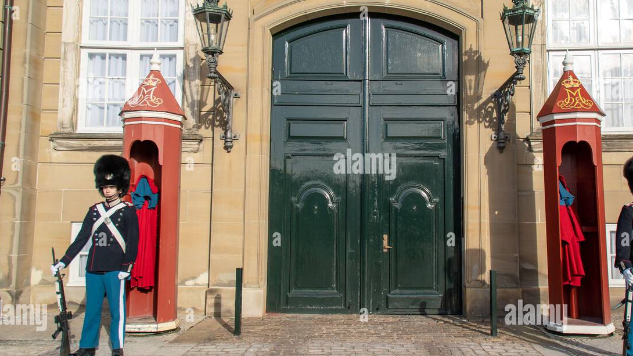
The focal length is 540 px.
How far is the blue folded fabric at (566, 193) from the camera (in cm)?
698.0
